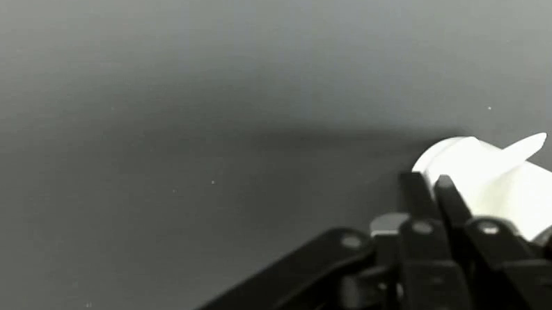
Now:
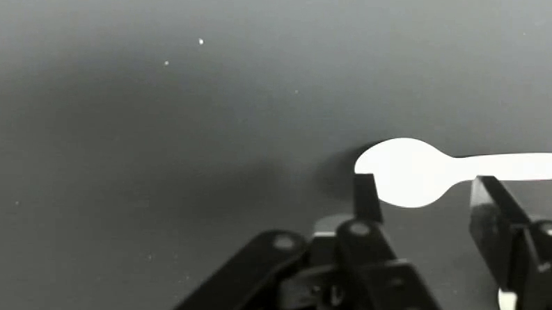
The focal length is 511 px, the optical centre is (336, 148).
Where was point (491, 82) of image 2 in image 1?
out of view
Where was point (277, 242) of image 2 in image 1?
on the gripper
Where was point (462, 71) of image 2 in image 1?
out of view
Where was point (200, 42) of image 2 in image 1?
out of view
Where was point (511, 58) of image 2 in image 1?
out of view
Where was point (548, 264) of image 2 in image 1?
on the gripper
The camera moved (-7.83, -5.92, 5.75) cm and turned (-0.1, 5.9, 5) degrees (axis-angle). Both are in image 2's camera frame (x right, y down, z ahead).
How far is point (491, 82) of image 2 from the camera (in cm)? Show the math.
In image 1: out of view, so can't triangulate
Depth: about 24.4 cm
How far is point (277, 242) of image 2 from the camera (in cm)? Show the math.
In image 1: it moves with the camera, so can't triangulate
Depth: about 11.9 cm
